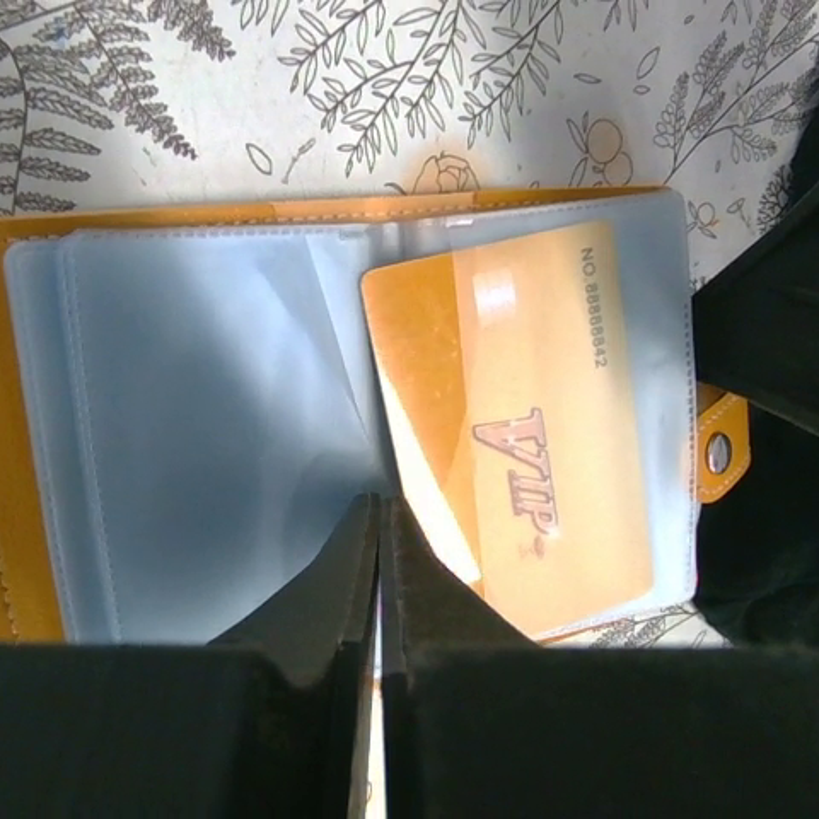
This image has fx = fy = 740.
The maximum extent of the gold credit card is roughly 8.3 cm.
